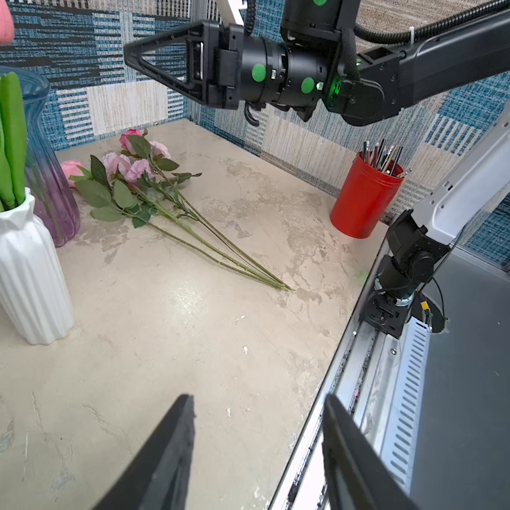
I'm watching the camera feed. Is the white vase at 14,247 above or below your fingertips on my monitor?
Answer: above
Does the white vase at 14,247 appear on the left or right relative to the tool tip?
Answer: left
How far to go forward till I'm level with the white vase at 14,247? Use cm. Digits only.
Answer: 16.9
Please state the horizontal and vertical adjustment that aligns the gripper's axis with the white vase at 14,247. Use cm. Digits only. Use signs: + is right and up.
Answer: [-22.2, -2.9]
